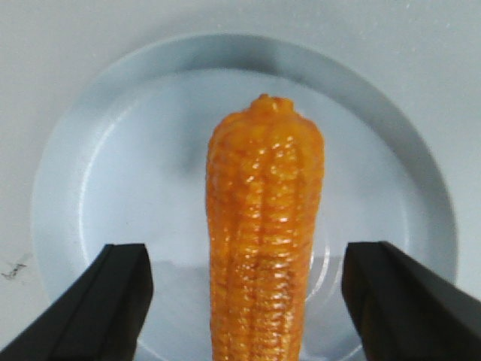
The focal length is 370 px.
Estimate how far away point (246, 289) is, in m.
0.13
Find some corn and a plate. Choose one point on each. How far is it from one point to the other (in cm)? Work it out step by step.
Corn: at (266, 150), depth ≈ 11.5 cm
Plate: at (121, 174), depth ≈ 17.8 cm
Difference across the image ≈ 6.5 cm
Depth difference = 17.8 − 11.5 = 6.3 cm
Straight-line distance = √(difference across the image² + depth difference²) = √(6.5² + 6.3²) = 9.1 cm
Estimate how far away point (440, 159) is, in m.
0.15
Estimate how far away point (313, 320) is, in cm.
17.9
